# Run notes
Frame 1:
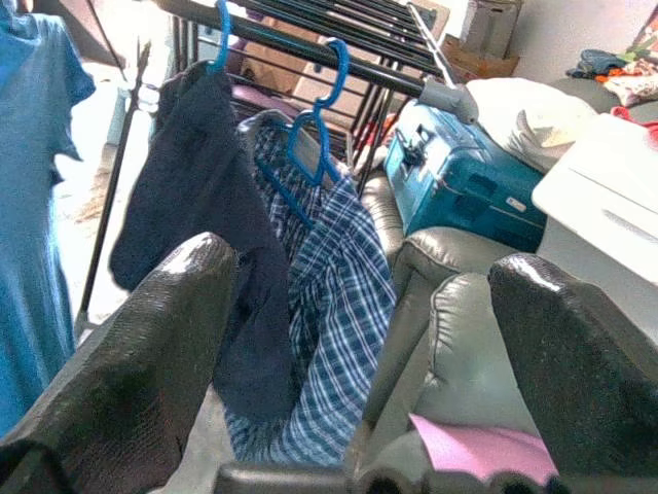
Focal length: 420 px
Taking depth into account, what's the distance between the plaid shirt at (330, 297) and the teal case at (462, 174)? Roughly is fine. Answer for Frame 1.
Approximately 24 inches.
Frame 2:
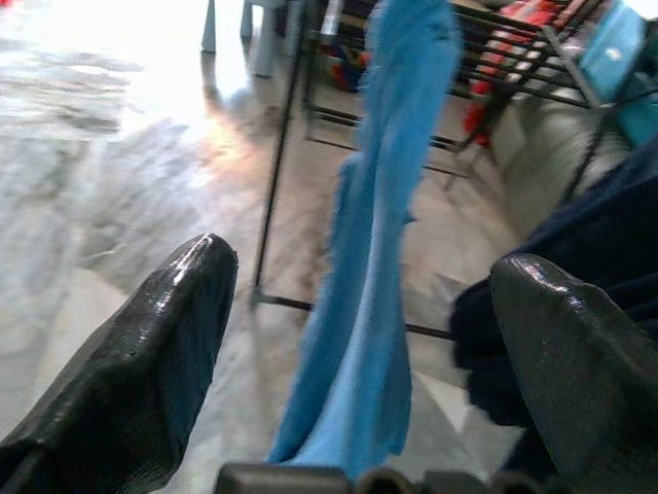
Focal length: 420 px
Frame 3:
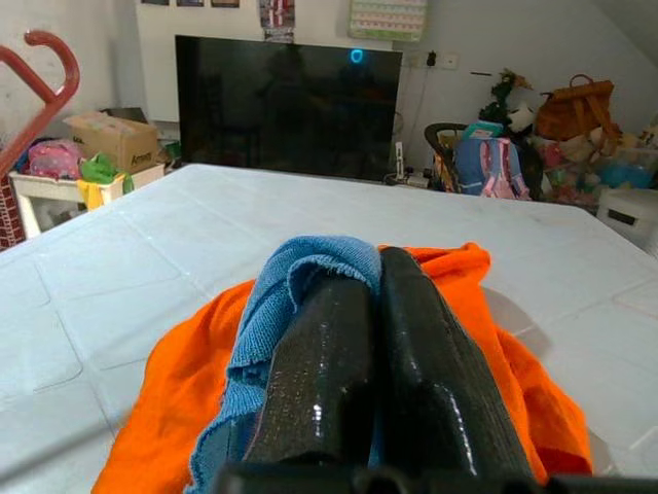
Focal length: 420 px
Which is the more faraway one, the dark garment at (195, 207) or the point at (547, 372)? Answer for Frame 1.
The dark garment at (195, 207) is further.
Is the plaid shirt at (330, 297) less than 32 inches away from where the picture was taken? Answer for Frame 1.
Yes.
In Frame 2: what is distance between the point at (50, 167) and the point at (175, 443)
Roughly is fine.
I get 49 inches.
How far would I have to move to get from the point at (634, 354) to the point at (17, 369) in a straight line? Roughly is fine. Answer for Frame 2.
~38 inches
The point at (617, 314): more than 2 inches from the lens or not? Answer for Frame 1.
Yes.
